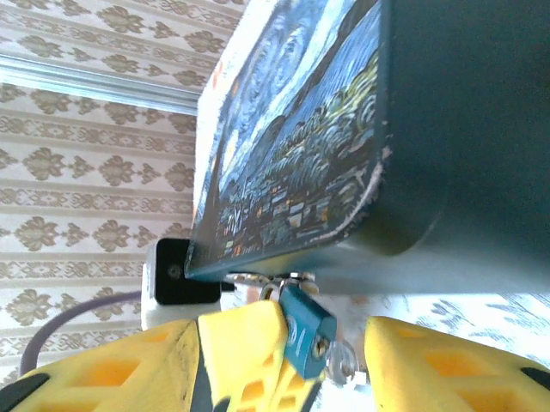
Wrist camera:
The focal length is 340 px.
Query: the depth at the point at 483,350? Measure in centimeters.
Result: Maybe 6.9 centimeters.
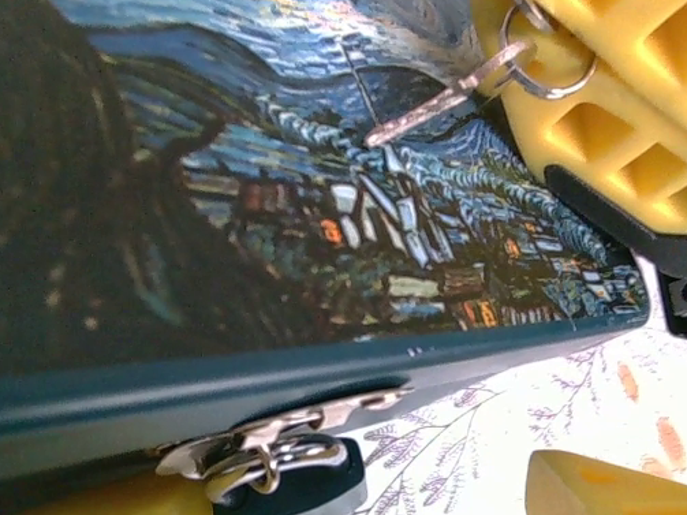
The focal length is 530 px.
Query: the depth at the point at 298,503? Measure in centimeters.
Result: Maybe 7.5 centimeters.
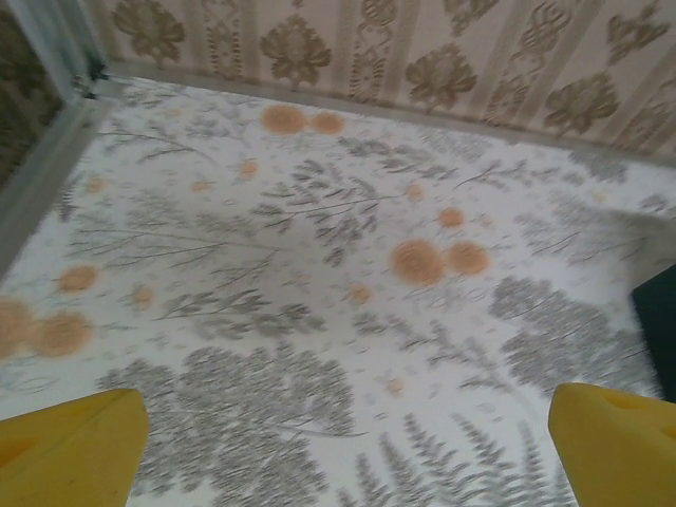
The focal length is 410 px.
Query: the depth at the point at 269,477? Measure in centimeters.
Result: Maybe 22.7 centimeters.
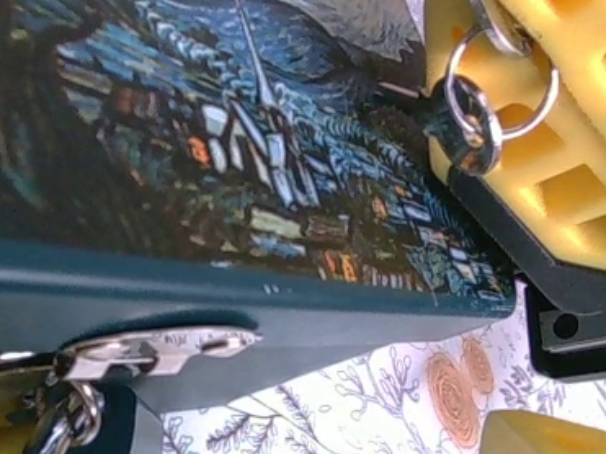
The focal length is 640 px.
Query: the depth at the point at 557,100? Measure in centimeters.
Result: Maybe 8.6 centimeters.
